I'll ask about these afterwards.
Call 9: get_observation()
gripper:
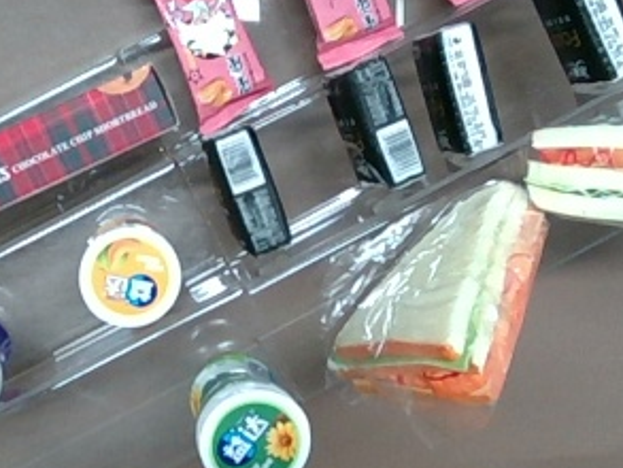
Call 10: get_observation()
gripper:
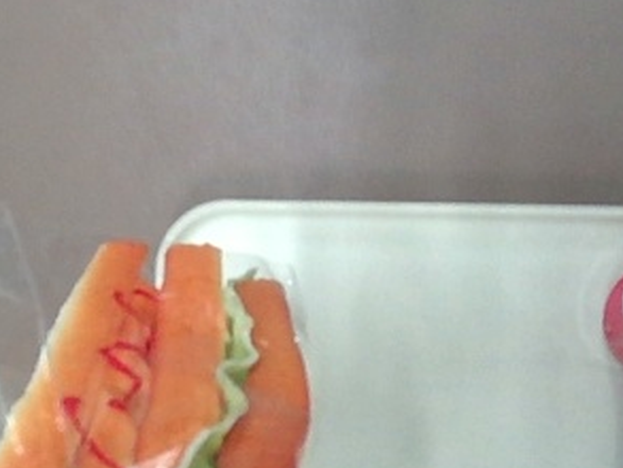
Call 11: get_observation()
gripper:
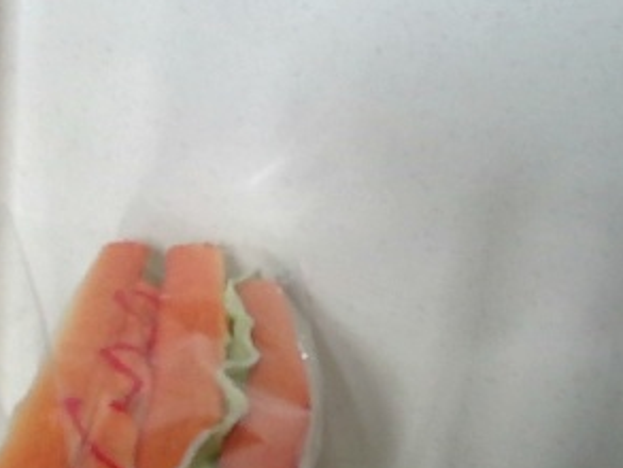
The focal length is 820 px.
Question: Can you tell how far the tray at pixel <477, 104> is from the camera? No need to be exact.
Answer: 17 cm.

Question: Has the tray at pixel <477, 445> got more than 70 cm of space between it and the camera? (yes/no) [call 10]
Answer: no

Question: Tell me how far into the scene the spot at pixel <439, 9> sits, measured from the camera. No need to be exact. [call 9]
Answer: That's 62 cm.

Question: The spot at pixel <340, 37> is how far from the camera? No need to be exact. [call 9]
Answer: Around 55 cm.

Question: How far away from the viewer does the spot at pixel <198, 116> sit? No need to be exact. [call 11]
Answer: Maybe 18 cm.

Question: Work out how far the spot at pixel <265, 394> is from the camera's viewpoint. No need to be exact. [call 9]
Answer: Close to 39 cm.

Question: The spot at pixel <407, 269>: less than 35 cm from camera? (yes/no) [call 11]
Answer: yes

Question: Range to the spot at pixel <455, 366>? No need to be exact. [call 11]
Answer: The depth is 18 cm.

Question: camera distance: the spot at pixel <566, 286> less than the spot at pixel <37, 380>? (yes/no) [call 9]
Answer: no

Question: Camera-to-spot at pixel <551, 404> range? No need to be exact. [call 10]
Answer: Around 37 cm.

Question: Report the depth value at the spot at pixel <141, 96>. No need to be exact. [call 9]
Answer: Maybe 48 cm.

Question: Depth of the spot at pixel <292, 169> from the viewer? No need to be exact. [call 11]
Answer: Around 18 cm.

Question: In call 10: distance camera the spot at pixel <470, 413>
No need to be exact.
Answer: Approximately 37 cm.

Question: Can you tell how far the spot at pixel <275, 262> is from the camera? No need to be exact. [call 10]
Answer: The depth is 37 cm.

